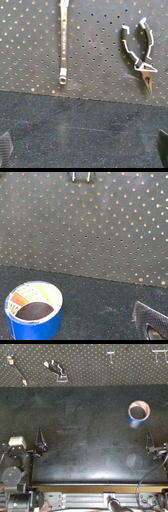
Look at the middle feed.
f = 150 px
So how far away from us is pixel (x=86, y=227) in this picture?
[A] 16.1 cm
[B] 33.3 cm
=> B
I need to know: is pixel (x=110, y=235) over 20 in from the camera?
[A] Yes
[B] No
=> B
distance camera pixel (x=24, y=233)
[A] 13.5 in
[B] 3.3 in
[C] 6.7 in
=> A
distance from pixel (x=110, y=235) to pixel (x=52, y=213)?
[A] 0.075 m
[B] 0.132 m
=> B
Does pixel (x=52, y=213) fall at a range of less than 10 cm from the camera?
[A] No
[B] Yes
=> A
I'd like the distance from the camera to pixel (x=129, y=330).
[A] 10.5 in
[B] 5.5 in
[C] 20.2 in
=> A
